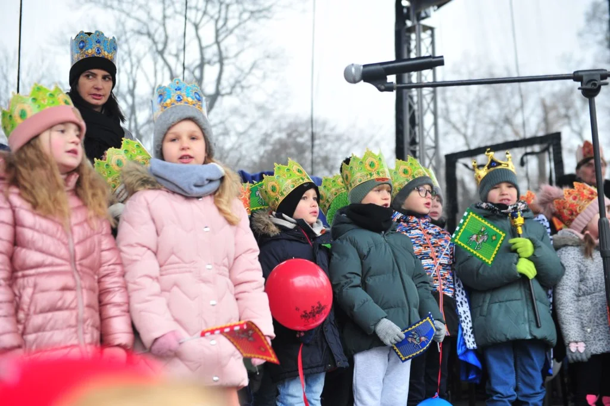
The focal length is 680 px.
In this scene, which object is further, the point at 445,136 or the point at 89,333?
the point at 445,136

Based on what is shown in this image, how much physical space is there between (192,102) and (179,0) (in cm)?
446

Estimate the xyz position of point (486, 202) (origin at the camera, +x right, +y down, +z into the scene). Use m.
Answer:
(1.25, 0.00, 4.71)

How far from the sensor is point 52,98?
265cm

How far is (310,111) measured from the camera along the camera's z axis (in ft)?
25.8

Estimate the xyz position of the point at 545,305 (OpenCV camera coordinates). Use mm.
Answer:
(1536, 655, 4367)

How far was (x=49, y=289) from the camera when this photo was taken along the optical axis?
2377mm

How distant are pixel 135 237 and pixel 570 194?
3.41 metres

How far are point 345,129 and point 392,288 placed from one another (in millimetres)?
4373

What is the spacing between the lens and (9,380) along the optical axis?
2.63ft

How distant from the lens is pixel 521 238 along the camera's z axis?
4.35 meters

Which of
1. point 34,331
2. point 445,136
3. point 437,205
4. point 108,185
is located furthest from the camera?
point 445,136

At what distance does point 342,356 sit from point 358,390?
0.28 metres

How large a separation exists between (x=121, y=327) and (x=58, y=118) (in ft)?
2.71

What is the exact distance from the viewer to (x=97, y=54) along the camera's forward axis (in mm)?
3893

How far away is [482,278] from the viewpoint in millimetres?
4336

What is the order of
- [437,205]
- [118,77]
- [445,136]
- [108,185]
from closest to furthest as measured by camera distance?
[108,185] → [437,205] → [118,77] → [445,136]

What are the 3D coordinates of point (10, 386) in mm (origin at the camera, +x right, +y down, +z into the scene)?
(-337, 210, 782)

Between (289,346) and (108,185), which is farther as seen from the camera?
(289,346)

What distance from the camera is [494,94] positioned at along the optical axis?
9.22 meters

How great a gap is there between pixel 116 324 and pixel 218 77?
528 cm

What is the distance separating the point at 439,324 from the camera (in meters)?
3.98

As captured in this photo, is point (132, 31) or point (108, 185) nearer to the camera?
point (108, 185)
